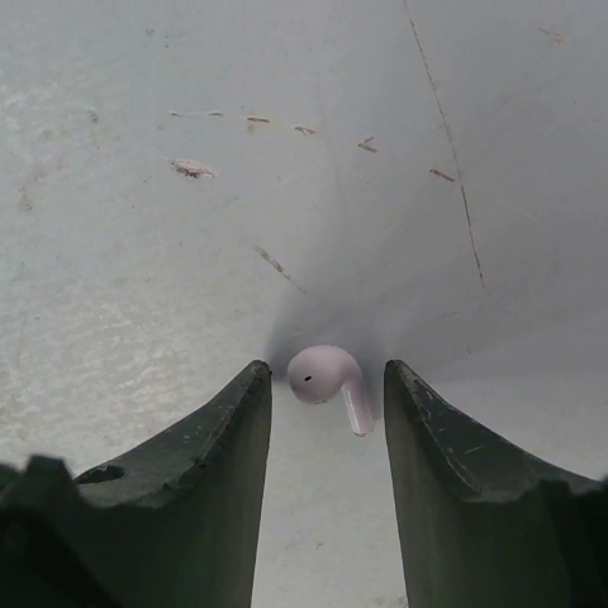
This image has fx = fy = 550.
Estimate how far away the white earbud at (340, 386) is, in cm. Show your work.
Real span ≈ 2.5 cm
Endpoints: (293, 357), (368, 403)
Span in pixels = √((368 − 293)² + (403 − 357)²) = 88 px
Depth = focal length × real span ÷ span in pixels = 550 × 2.5 ÷ 88 = 15.6 cm
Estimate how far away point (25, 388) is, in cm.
15.7
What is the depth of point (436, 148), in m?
0.13
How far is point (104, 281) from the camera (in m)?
0.14
